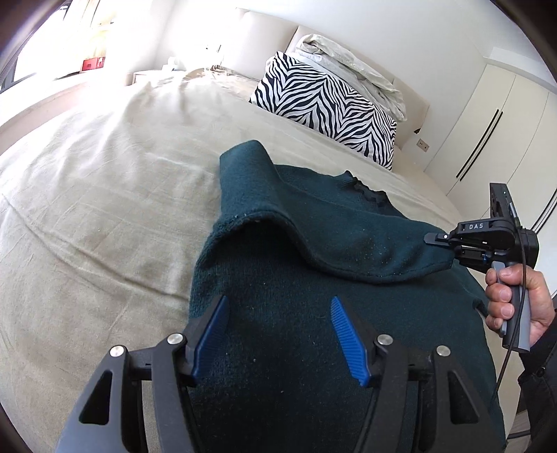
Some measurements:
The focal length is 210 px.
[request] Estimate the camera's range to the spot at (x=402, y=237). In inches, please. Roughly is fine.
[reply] 11 inches
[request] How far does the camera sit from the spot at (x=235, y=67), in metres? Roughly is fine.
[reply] 1.23 metres
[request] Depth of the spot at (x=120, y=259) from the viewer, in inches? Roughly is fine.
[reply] 5 inches
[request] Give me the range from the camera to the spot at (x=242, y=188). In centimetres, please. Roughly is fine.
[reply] 18 centimetres
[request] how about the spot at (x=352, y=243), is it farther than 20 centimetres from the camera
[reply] Yes
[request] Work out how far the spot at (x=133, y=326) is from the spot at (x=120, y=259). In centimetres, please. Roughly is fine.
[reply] 5 centimetres
